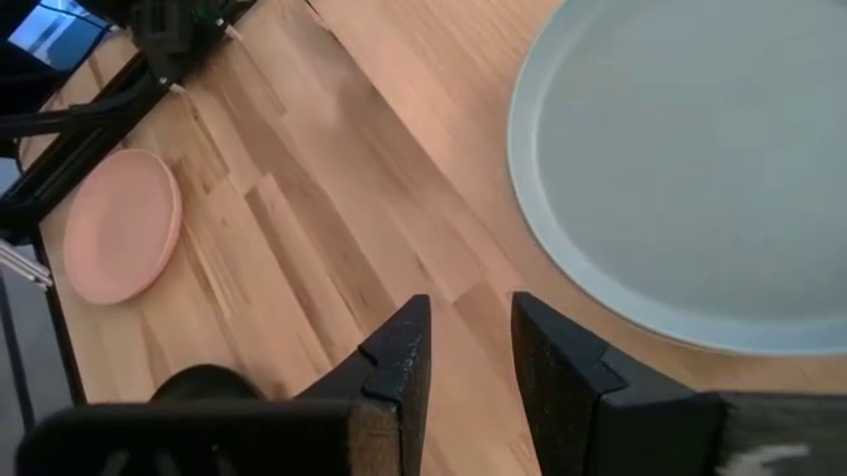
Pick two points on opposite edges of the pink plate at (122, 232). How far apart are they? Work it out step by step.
True span ≈ 19.9 cm
Opposite edges: (104, 302), (142, 151)
Apparent span = √((142 − 104)² + (302 − 151)²) = 156 px
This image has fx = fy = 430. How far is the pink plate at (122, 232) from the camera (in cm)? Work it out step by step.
Depth = focal length × true span / apparent span = 430 × 19.9 / 156 = 54.9 cm
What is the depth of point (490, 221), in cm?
23.1
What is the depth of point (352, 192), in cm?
44.4
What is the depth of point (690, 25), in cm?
19.6
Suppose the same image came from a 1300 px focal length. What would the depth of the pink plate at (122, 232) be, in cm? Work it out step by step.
Depth = focal length × true span / apparent span = 1300 × 19.9 / 156 = 165.8 cm
